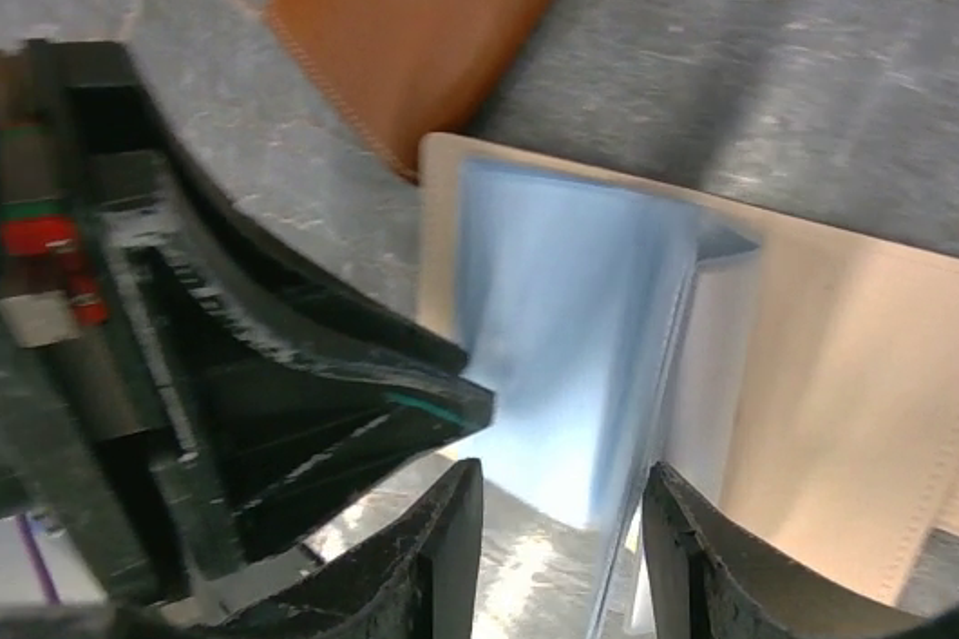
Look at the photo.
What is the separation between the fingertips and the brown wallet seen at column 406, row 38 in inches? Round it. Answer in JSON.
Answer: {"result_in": 5}
